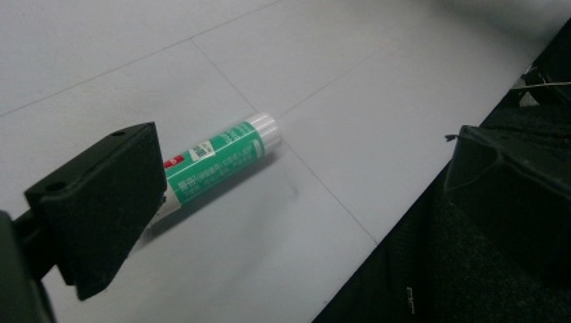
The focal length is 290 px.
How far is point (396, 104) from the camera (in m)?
0.241
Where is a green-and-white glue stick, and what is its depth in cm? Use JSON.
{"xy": [206, 164], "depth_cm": 15.6}
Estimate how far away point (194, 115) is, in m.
0.193
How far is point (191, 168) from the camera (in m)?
0.153
